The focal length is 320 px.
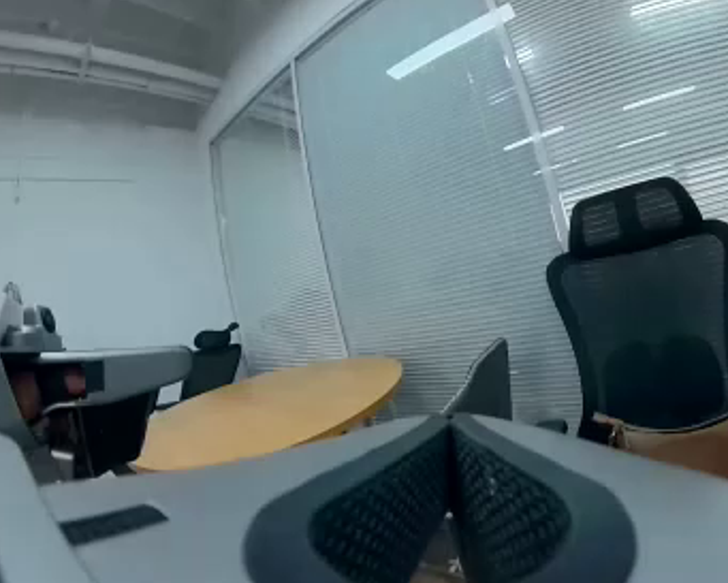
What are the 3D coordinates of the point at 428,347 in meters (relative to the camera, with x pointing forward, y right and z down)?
(1.299, 0.256, 0.231)

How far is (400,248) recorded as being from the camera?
4.309 ft

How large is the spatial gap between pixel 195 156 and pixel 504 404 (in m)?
2.776

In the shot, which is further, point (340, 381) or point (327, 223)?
point (327, 223)

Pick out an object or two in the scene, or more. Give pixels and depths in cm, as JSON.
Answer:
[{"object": "bag", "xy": [692, 449], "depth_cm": 34.4}]

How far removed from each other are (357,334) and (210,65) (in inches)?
104.27

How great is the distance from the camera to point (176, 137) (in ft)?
7.765

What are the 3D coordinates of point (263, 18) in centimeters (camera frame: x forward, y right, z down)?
(183.0, -81.6, -186.0)

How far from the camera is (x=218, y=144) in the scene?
2360 mm

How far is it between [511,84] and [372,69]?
2.255ft

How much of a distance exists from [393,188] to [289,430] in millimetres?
960

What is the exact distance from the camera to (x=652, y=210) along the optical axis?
0.595m

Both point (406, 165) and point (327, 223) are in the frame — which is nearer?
point (406, 165)

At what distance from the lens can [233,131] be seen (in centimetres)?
218.8

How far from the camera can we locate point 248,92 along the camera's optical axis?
6.447ft

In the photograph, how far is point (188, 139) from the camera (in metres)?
2.431

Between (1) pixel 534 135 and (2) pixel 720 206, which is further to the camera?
(1) pixel 534 135

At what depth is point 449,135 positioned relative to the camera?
1085 millimetres
